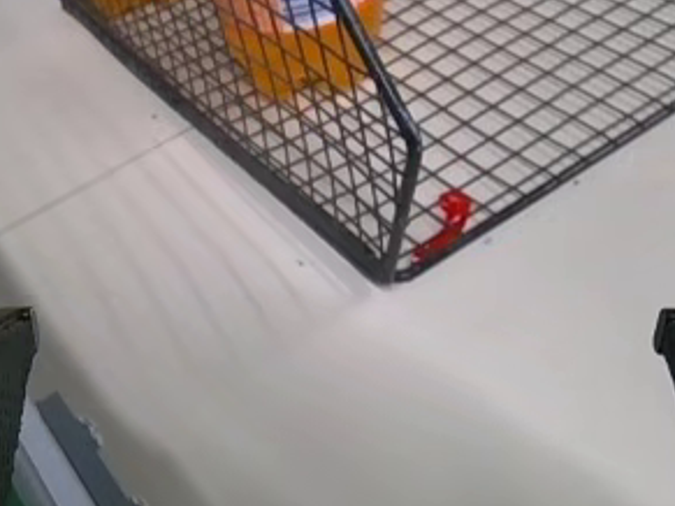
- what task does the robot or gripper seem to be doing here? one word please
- picking
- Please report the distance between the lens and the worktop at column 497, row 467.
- 9.0 inches
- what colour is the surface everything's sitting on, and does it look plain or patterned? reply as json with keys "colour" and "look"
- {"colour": "white", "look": "plain"}
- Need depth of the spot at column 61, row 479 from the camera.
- 6.4 inches
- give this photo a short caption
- wire basket with a few items on a pale surface
